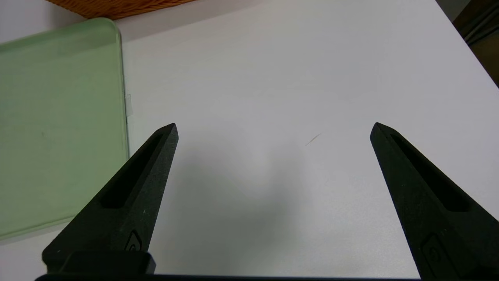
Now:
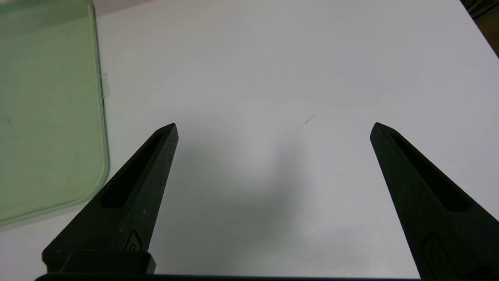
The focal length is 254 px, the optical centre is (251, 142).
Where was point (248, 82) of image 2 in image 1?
[258, 103]
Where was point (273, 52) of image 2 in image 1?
[281, 76]
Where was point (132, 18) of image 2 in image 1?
[154, 44]
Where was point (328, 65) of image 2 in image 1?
[332, 88]
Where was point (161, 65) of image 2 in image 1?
[180, 86]
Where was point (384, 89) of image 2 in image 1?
[385, 110]
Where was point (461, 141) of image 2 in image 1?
[459, 160]
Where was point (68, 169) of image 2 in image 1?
[93, 180]
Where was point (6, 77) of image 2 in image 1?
[42, 97]
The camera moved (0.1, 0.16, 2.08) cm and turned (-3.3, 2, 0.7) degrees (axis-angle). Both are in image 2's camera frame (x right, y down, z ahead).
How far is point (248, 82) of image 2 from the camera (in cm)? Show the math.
Same point in image 1: (258, 103)
Lens distortion: small
Corrected for the turn = (258, 103) rotated by (3.3, -2, -0.7) degrees = (249, 88)
Disparity in y = 88 - 82 = 6 px, too small to triangulate
Estimated depth ≈ 26.4 cm
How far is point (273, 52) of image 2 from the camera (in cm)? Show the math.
Same point in image 1: (281, 76)
Lens distortion: small
Corrected for the turn = (281, 76) rotated by (3.3, -2, -0.7) degrees = (272, 60)
Disparity in y = 60 - 52 = 8 px, too small to triangulate
Estimated depth ≈ 27.2 cm
